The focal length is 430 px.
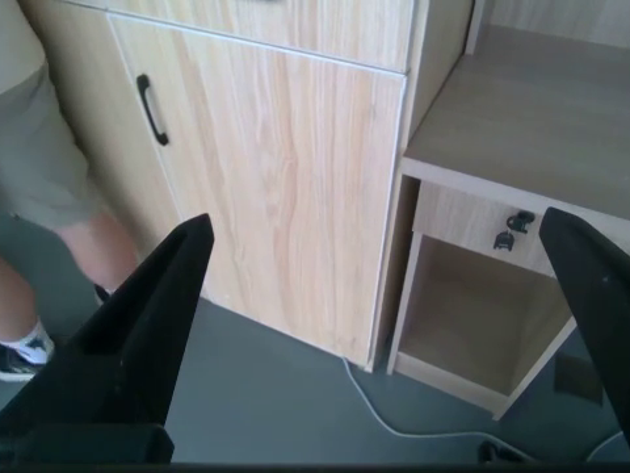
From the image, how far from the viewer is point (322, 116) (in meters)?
0.564

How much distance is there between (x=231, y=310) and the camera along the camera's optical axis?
1.210 meters

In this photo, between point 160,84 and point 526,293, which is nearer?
point 160,84

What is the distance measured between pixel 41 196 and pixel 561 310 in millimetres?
931

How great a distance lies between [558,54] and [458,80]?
20.5 cm

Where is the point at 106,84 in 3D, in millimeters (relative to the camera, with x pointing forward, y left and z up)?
(708, 334, 244)

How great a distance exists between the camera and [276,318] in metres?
1.030

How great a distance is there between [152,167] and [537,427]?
3.362ft

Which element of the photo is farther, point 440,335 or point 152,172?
point 440,335

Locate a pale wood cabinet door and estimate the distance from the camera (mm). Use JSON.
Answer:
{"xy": [269, 197], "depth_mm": 727}

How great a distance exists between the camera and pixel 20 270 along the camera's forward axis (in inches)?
53.16

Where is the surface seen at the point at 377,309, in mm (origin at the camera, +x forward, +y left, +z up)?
(829, -123, -143)

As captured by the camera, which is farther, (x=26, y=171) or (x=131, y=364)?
(x=26, y=171)

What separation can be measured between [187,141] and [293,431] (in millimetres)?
699

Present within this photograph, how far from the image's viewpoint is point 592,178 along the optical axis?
1.715ft

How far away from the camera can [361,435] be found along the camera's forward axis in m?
0.991

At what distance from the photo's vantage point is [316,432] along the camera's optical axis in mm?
999

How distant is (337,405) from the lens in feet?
3.390
